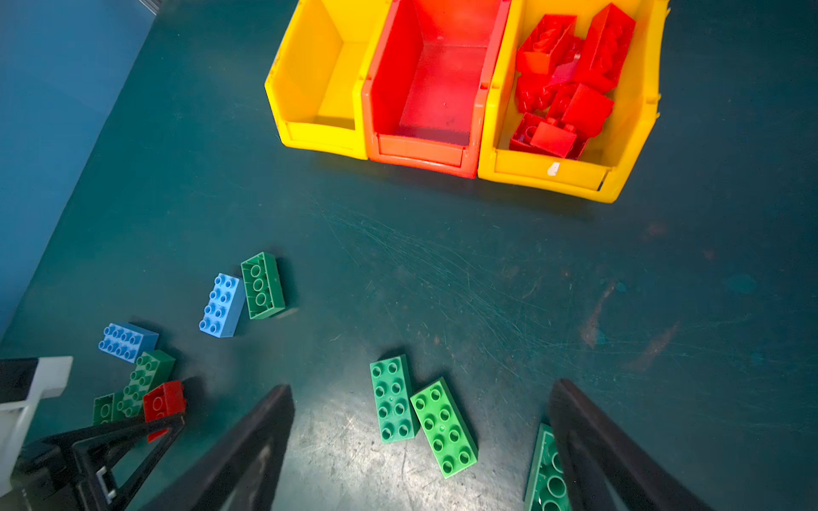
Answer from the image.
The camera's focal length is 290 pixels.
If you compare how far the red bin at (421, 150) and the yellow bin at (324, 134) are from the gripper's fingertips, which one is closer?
The red bin.
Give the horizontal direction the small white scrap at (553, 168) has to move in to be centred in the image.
Left.
